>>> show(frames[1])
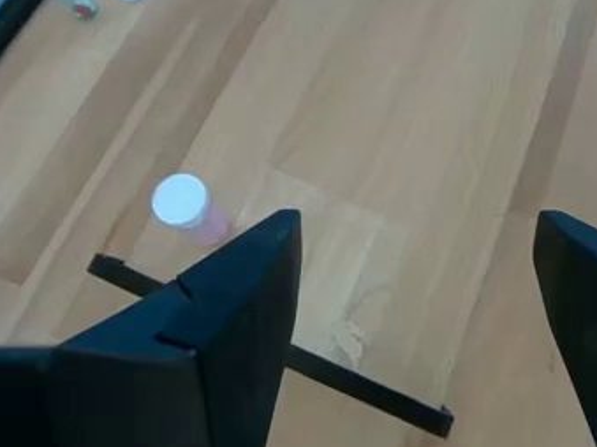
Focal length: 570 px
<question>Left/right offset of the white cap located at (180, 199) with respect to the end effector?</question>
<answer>Looks like 10.2 cm to the left.</answer>
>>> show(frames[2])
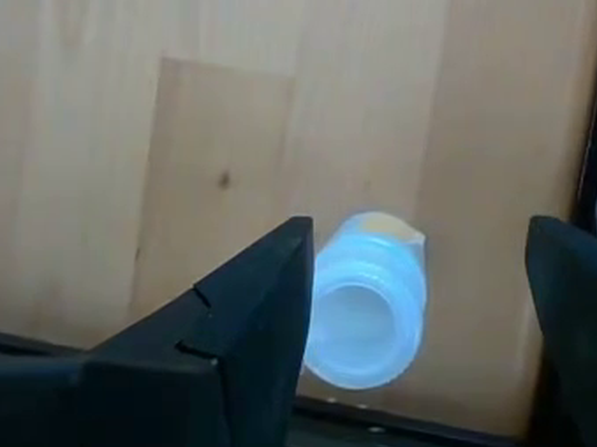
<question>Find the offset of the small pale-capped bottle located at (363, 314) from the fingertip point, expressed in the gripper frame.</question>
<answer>1.0 cm to the left, 2.6 cm down and 1.3 cm forward in the hand's frame.</answer>
